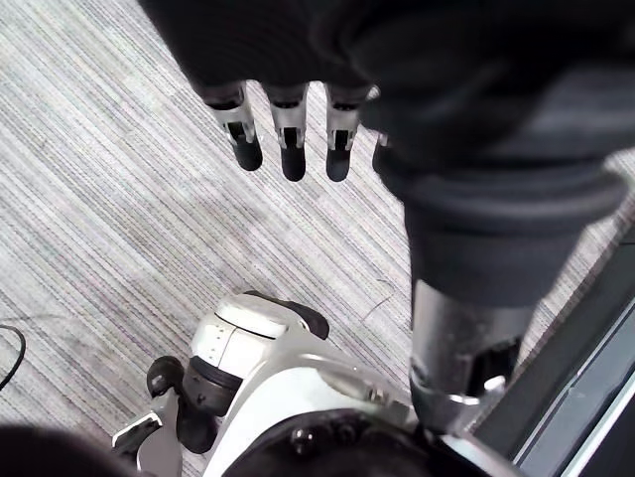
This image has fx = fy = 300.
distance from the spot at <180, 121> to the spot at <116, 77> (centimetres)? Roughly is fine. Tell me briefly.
My estimate is 14cm.
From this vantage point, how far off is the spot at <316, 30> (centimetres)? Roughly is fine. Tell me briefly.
That's 6cm.
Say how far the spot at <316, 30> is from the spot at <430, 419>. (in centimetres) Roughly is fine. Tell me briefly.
Around 11cm.
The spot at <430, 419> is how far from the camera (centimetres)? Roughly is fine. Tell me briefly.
Approximately 10cm.
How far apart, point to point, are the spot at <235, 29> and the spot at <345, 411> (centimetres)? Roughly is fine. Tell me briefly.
Approximately 13cm.
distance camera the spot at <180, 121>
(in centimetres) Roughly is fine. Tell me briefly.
58cm, roughly.
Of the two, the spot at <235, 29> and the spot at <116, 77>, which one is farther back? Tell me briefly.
The more distant is the spot at <116, 77>.
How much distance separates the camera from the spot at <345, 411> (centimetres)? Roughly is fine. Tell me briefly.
It's 12cm away.
